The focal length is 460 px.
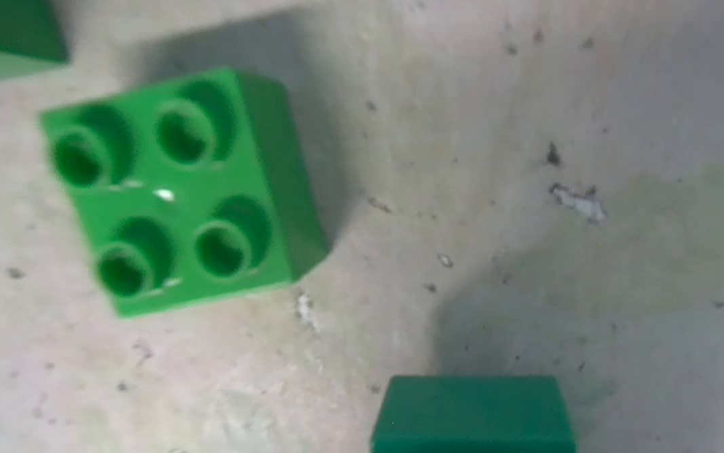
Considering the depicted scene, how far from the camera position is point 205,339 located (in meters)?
0.107

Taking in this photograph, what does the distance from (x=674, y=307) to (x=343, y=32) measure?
0.267 ft

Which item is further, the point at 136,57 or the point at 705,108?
the point at 136,57

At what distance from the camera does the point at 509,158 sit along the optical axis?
8.5 cm

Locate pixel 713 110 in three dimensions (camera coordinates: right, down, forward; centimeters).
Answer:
(6.4, -2.0, 7.4)

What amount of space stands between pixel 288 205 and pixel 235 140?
0.042 feet

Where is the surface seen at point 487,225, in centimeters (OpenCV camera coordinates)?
(2.5, 0.0, 8.8)

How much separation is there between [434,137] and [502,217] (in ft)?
0.063

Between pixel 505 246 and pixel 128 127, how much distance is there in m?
0.066

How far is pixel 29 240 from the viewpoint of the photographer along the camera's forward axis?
11.1 cm

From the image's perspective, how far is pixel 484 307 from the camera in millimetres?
91

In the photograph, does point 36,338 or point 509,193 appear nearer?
point 509,193

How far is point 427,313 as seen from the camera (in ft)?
0.308

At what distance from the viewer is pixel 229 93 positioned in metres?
0.076

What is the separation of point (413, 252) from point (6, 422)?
102mm

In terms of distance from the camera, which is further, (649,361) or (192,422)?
(192,422)

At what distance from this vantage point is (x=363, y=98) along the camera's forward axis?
90 millimetres

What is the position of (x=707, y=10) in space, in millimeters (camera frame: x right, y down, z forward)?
(60, -36, 73)

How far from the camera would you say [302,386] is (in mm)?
103

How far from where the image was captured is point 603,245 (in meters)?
0.083

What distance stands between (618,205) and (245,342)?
0.082m
